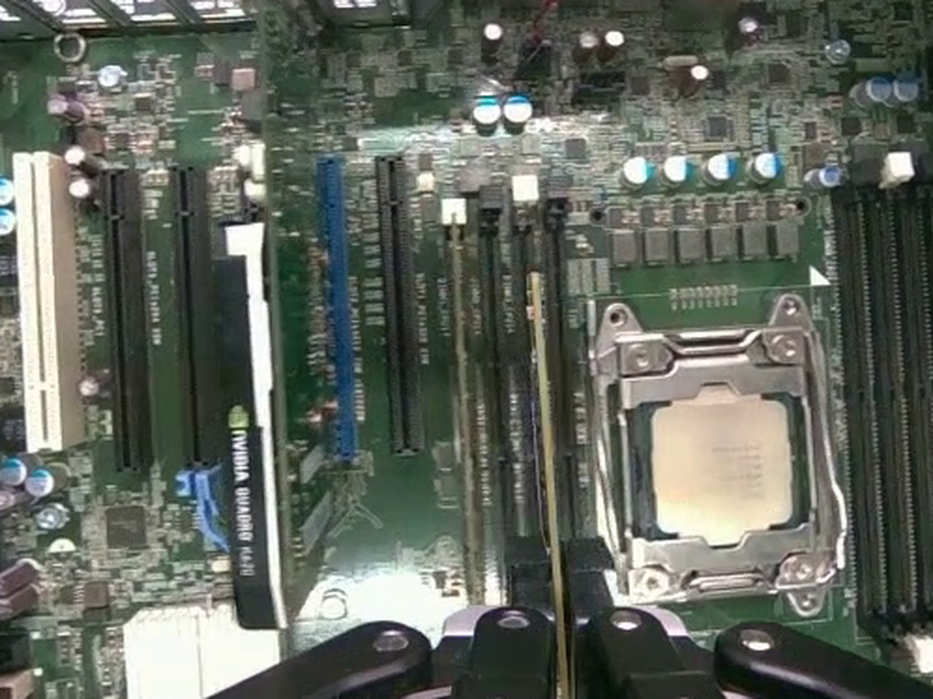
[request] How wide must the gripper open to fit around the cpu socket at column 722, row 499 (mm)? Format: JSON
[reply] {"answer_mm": 77}
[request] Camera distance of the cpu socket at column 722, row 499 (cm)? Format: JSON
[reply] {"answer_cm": 22.8}
